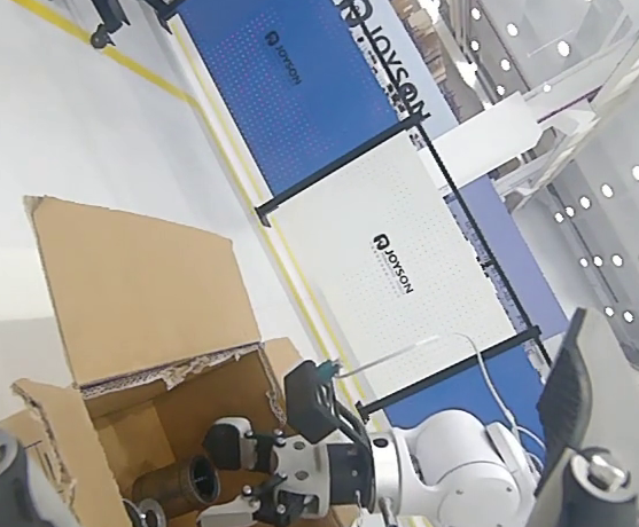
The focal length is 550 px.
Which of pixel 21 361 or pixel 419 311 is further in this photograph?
pixel 419 311

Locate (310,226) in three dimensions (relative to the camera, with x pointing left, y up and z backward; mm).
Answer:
(58, 230, -3447)

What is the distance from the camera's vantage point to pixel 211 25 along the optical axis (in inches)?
139.78

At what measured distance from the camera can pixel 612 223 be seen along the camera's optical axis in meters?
7.361

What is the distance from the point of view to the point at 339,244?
3.396 meters

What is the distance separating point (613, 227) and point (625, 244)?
283 millimetres

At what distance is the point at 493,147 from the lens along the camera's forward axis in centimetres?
586.6

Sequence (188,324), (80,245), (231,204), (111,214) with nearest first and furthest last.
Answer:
(80,245) < (111,214) < (188,324) < (231,204)

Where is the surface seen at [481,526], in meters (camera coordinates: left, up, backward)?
(-0.142, -0.230, -0.467)

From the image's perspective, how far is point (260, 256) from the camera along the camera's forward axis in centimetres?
318.9

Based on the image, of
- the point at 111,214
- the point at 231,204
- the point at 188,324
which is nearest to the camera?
the point at 111,214

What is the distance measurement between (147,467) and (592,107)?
690.4cm

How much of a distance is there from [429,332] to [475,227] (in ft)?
2.207

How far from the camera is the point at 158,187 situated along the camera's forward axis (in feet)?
7.929

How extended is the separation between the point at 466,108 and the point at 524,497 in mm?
6921

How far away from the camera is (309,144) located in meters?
3.402

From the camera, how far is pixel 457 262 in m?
3.202

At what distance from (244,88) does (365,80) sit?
0.769m

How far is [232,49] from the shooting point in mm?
3512

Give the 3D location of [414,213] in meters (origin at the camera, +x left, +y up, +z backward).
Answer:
(-0.555, 0.290, -3.249)

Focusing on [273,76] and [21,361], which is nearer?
[21,361]

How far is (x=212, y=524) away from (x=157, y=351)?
6.36 inches

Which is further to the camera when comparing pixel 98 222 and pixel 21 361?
pixel 21 361
